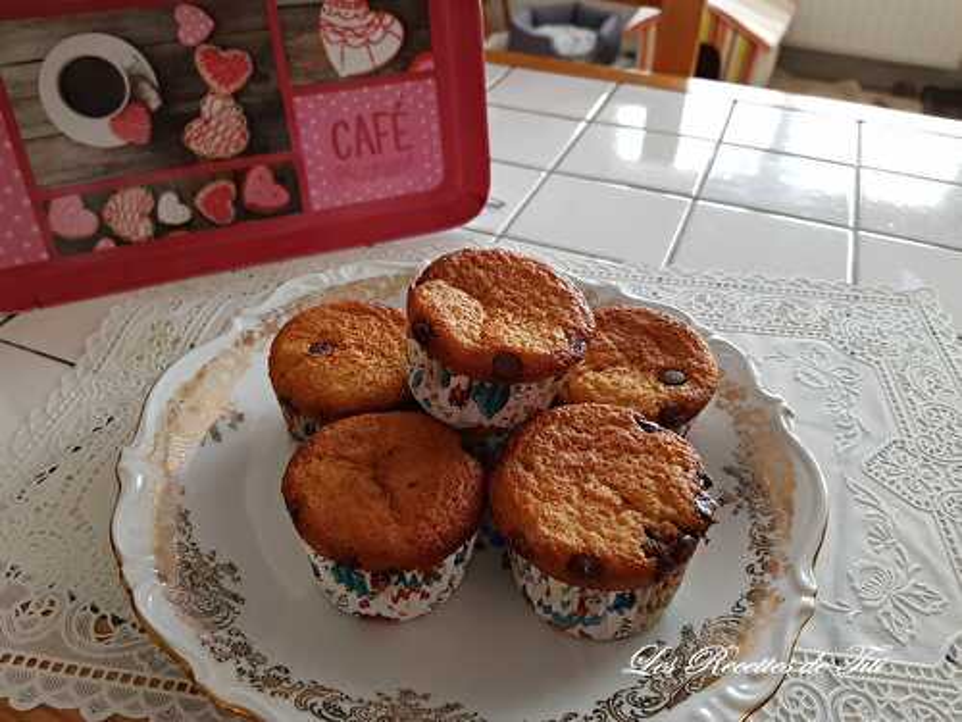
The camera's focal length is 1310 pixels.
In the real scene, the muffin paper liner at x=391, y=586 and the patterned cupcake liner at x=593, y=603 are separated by three inches, point to point.
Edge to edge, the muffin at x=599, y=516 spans three inches.
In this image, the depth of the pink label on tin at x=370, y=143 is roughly twenty-four inches.
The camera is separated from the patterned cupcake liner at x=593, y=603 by seventeen inches.
